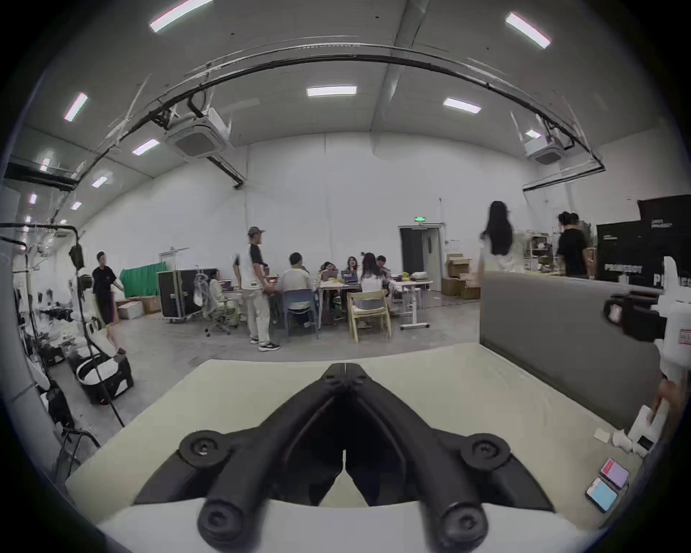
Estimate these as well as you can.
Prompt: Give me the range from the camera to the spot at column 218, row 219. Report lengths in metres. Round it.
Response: 5.7 m

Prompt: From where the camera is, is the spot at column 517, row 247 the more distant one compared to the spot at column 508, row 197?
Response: No

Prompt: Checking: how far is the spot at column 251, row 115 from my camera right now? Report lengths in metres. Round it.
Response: 4.1 m

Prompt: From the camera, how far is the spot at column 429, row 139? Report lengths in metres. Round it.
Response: 5.9 m

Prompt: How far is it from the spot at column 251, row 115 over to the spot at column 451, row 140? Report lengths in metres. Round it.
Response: 6.8 m

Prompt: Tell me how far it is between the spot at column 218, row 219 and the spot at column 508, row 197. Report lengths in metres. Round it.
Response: 10.9 m

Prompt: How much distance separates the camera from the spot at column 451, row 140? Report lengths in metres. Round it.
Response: 5.9 m

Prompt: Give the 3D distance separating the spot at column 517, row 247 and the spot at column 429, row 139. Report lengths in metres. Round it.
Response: 6.9 m

